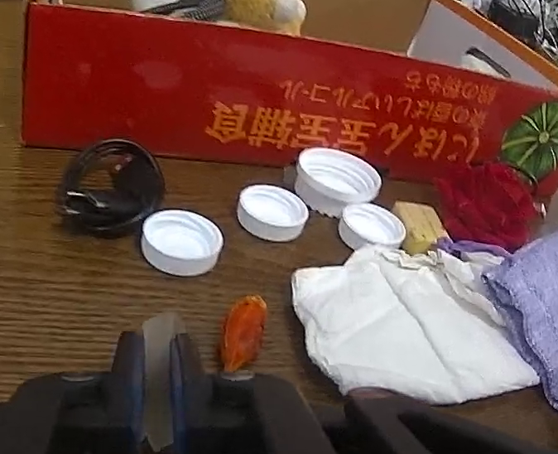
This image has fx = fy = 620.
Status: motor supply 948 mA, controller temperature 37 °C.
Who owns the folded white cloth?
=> I can't tell from the photo who owns it.
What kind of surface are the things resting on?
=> They are on a dark brown surface with a wood grain.
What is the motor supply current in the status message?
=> The motor supply current is 948 mA.
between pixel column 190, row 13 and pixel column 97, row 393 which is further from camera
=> pixel column 190, row 13
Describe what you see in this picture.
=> A gripper reaches over a tabletop holding several white round caps, a small orange-red object, a coiled black item, a white cloth and other odds and ends, with a red box with printed writing behind them.
